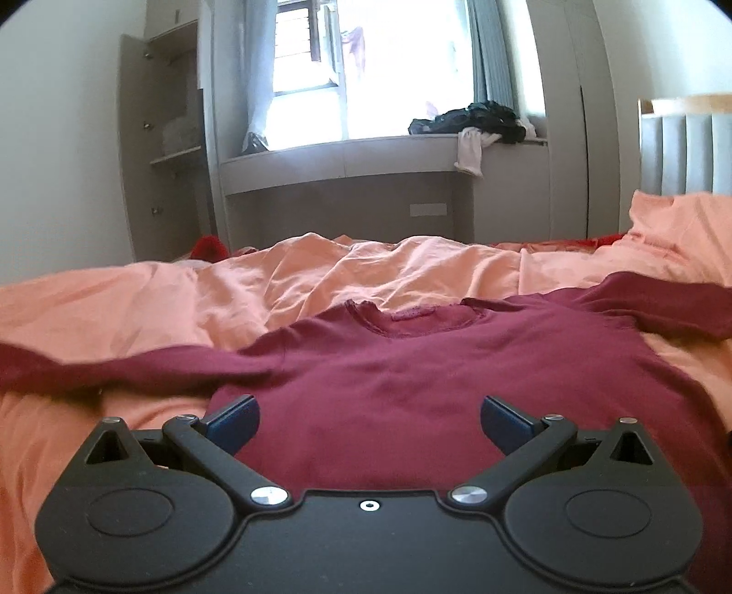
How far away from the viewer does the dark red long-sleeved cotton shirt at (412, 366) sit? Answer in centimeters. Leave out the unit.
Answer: 33.0
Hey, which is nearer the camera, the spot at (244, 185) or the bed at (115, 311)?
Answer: bed at (115, 311)
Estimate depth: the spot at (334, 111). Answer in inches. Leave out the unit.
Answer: 83.4
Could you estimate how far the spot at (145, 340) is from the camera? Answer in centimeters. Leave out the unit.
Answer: 41.1
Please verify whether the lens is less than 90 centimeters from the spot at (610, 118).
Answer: No
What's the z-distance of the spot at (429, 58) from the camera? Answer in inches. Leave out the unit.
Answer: 82.7
